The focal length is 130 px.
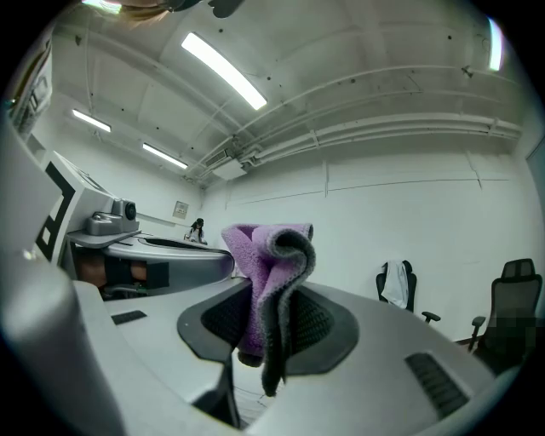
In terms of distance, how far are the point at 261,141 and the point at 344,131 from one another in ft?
5.090

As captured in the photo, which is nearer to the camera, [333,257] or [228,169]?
[333,257]

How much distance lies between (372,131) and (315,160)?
3.531 feet

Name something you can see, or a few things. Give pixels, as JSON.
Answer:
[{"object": "purple cloth", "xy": [255, 247]}]

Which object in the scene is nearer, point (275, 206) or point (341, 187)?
point (341, 187)

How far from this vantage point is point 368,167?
160.9cm

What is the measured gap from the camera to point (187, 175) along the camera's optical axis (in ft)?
12.391

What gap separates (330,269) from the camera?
156.6 centimetres

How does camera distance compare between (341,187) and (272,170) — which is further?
(272,170)

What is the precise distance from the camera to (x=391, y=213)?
1283mm

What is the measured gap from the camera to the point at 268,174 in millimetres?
2790

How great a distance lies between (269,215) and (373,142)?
2.259 m

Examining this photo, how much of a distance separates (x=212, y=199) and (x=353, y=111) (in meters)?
4.398

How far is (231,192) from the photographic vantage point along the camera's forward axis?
11.358 feet

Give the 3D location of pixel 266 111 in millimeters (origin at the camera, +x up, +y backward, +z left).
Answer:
(1492, -1533, 89)

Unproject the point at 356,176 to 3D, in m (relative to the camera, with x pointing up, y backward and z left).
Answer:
(0.599, -1.693, -1.253)

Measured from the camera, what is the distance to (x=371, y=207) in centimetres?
145.6

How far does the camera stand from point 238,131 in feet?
6.286
